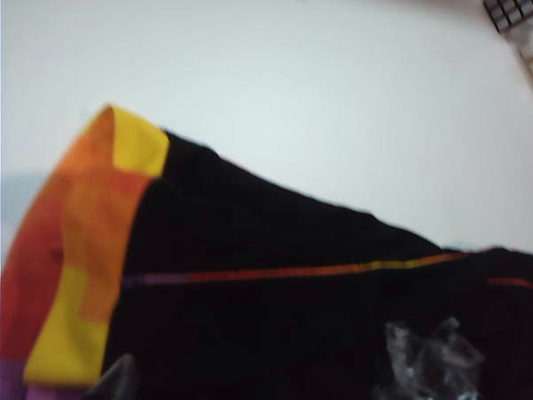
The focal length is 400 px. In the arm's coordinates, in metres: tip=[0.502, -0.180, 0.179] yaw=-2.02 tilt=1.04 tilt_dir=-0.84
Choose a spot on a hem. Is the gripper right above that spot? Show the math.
Hem: pixel (81, 267)
Going straight down, the gripper lands at: (115, 381)
Error right in the image ~ -0.030 m
Error up in the image ~ 0.050 m
Image right, in the arm's axes = (cos(yaw), sin(yaw)) = (cos(-2.02), sin(-2.02)) = (-0.434, -0.901)
Image up, in the arm's axes = (-sin(yaw), cos(yaw)) = (0.901, -0.434)
Move = error right * image right + error up * image up = -0.030 * (-0.434, -0.901) + 0.050 * (0.901, -0.434) = (0.058, 0.005) m
New position = tip + move = (0.502, -0.180) + (0.058, 0.005) = (0.560, -0.175) m
Distance to move = sqrt(0.058**2 + 0.005**2) = 0.058 m
Lined up (within 0.02 m)? 0.058 >= 0.02, so no
